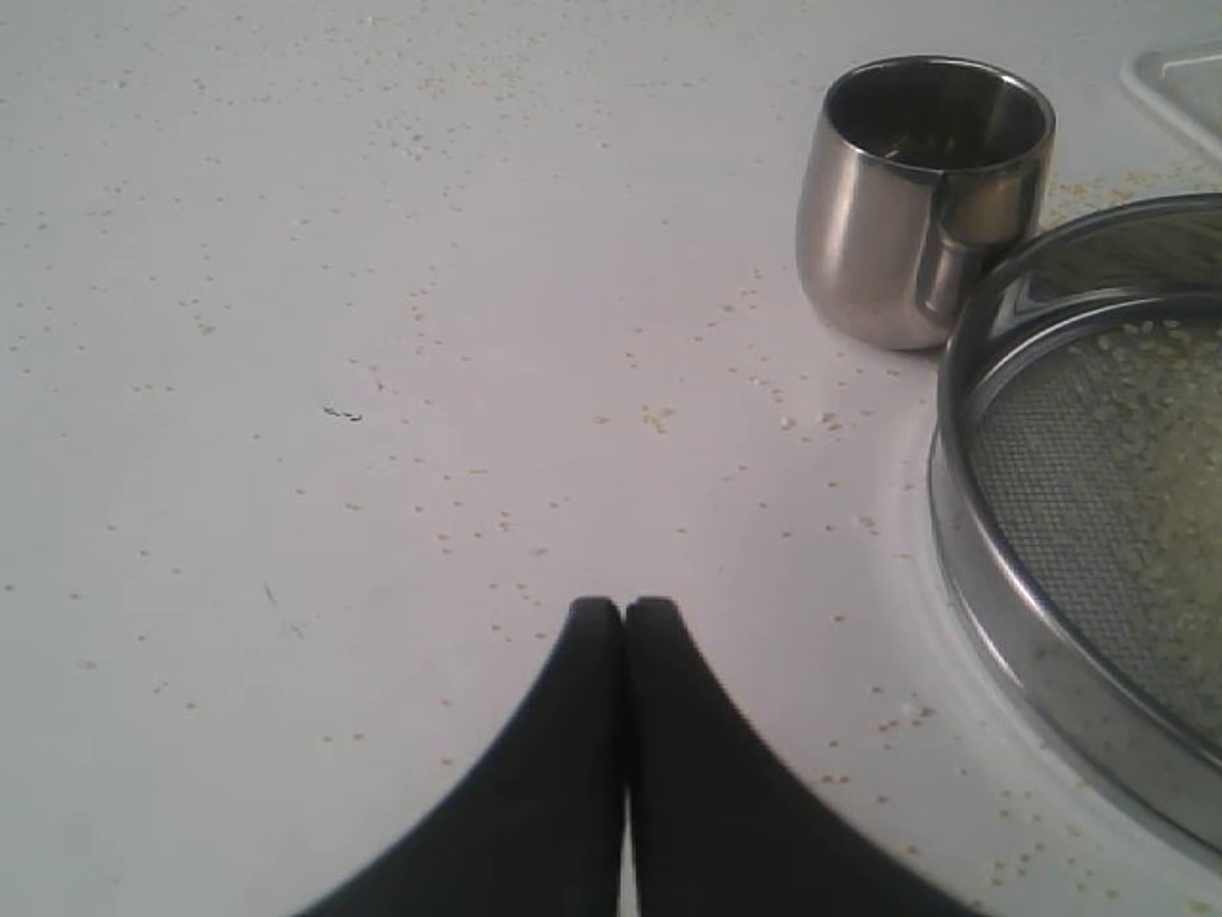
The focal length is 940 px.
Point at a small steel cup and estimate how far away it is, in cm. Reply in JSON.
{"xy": [930, 151], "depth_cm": 32.2}
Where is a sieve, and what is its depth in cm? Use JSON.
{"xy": [1075, 459], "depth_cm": 29.1}
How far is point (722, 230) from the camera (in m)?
0.39
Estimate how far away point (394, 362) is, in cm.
34.4
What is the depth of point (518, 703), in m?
0.25
